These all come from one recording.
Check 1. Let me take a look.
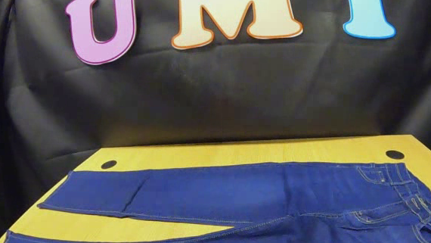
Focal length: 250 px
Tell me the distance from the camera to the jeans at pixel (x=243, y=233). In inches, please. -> 13.5 inches
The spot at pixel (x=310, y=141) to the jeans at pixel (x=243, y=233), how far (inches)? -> 15.8 inches
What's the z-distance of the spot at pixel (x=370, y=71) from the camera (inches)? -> 22.4 inches
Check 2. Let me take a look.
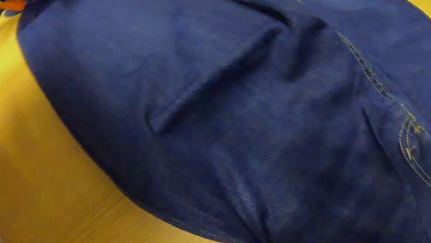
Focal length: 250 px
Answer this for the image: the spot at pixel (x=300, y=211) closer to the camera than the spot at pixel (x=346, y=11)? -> yes
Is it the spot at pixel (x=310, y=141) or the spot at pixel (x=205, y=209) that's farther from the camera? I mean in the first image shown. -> the spot at pixel (x=310, y=141)
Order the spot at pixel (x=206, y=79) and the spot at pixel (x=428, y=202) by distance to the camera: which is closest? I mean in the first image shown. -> the spot at pixel (x=428, y=202)
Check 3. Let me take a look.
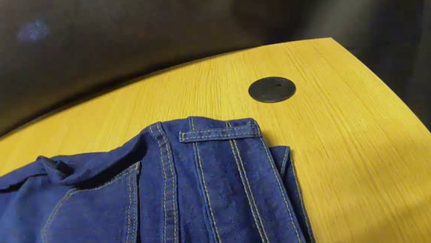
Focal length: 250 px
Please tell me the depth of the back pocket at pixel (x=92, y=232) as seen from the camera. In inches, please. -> 6.2 inches
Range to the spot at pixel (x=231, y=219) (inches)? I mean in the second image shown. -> 5.7 inches
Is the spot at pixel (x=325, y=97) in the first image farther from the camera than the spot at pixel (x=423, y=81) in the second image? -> yes
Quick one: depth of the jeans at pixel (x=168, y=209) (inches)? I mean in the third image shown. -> 6.4 inches
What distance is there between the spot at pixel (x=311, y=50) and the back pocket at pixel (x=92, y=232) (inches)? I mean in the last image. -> 14.3 inches
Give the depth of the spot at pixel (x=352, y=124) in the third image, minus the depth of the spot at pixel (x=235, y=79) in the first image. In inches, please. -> -17.2 inches
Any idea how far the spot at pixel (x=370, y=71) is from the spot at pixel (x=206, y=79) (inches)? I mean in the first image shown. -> 18.0 inches
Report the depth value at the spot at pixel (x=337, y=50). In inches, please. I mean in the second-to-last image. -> 7.1 inches
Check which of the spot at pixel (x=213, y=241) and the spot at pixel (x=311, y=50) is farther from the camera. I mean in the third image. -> the spot at pixel (x=311, y=50)
